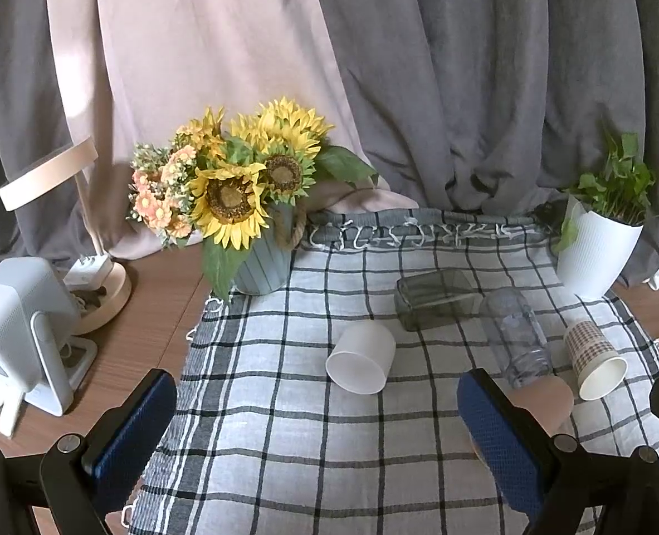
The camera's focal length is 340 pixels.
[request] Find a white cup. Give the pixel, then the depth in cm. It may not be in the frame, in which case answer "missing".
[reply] <361, 358>, 34.1 centimetres
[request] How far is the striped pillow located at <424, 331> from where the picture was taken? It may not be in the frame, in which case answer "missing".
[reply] missing
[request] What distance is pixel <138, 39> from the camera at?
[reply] about 38.2 centimetres
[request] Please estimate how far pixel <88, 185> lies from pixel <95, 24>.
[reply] about 32.7 centimetres
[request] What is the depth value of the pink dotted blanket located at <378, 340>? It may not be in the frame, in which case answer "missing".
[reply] missing
